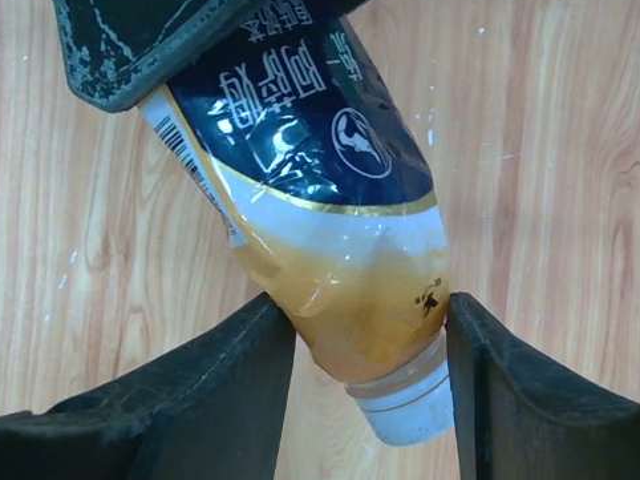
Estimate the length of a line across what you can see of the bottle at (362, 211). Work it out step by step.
Actual size ≈ 4.6 cm
Edge pixels: (255, 281), (428, 169)
Apparent size = √((428 - 255)² + (281 - 169)²) = 206 px
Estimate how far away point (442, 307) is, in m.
0.137
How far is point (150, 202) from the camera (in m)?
0.254
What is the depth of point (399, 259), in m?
0.124
